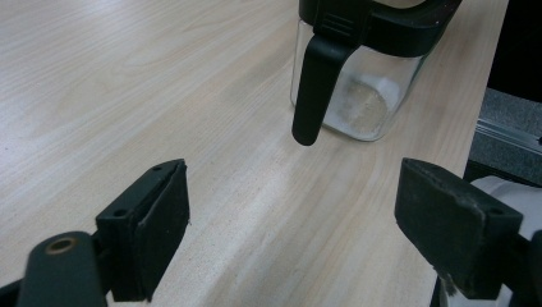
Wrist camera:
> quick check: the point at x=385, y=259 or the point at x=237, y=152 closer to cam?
point at x=385, y=259
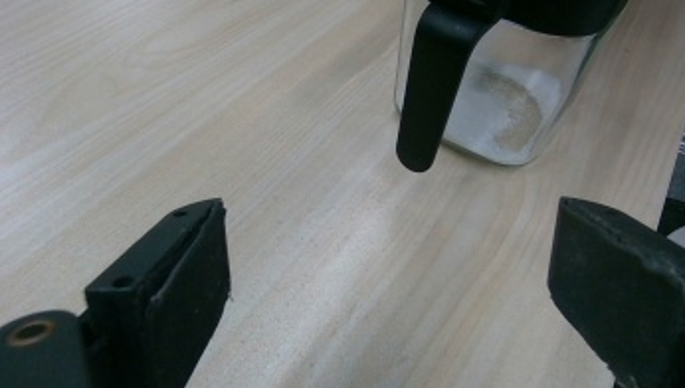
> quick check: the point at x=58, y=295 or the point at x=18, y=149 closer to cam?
point at x=58, y=295
